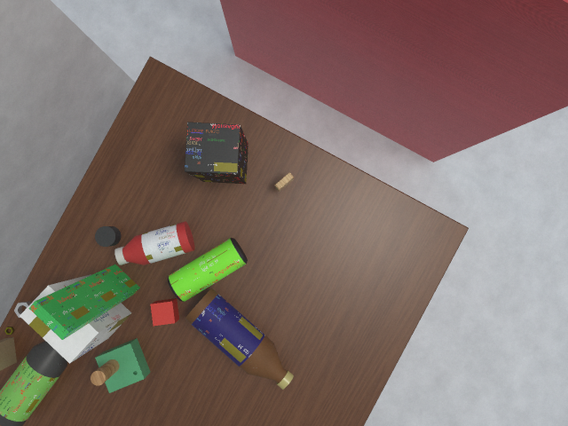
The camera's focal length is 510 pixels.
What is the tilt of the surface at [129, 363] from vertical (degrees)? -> 90
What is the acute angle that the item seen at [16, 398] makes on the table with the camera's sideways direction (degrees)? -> 53
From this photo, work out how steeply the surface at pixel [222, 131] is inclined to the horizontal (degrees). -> 0
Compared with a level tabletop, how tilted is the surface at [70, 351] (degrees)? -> 0
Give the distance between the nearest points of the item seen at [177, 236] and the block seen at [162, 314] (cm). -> 6.7
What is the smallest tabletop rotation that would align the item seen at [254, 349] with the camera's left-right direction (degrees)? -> 41
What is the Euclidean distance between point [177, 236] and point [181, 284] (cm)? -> 8.1
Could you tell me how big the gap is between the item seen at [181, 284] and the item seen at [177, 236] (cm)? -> 1.4
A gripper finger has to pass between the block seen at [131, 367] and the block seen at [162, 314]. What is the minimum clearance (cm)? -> 4.8
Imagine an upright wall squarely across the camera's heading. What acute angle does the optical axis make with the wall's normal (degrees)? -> 89
